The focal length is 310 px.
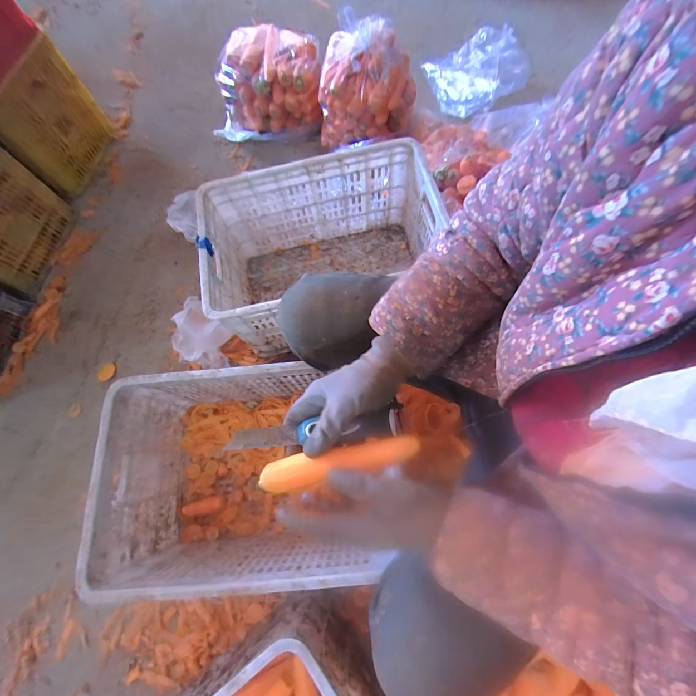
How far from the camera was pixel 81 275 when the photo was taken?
108.8cm

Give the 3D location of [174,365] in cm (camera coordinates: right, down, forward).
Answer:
(-52.1, 5.3, 93.8)

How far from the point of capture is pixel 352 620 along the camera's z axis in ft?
2.248

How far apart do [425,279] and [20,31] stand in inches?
69.65

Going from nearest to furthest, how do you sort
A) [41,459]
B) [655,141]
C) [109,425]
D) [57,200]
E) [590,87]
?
[655,141]
[590,87]
[109,425]
[41,459]
[57,200]

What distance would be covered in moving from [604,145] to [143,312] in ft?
3.889

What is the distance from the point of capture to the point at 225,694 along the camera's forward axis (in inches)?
17.77

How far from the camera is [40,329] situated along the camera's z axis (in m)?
1.004

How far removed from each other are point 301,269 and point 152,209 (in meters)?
0.735

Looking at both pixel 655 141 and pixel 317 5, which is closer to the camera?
pixel 655 141

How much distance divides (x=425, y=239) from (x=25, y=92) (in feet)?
4.947

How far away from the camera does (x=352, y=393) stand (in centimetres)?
30.3

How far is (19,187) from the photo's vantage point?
103.3cm

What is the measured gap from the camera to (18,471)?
880mm

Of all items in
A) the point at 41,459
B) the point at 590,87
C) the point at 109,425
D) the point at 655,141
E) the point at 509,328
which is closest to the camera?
the point at 655,141

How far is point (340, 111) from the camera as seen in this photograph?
955 mm

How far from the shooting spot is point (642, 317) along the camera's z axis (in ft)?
0.524

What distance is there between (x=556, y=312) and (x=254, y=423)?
0.715m

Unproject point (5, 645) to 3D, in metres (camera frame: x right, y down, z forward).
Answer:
(-0.802, 0.695, 0.731)

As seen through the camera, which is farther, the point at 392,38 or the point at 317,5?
the point at 317,5

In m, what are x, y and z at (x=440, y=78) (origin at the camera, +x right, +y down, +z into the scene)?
(0.341, -0.998, 1.155)

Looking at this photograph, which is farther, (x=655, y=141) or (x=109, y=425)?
(x=109, y=425)

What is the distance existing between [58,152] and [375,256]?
1306 millimetres
